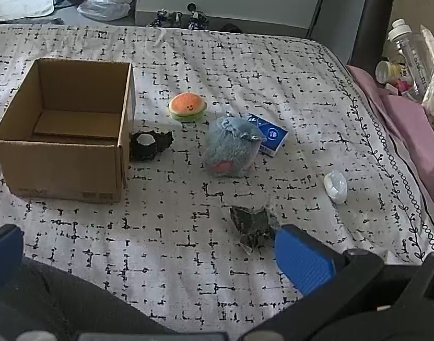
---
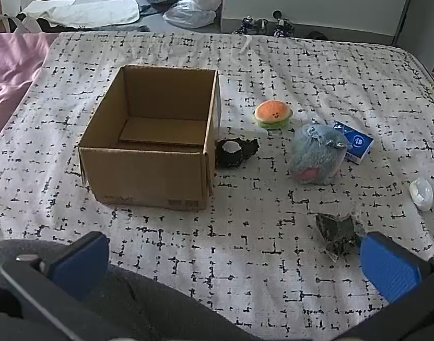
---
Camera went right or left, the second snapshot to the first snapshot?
right
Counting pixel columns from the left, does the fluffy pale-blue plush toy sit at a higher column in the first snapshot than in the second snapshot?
no
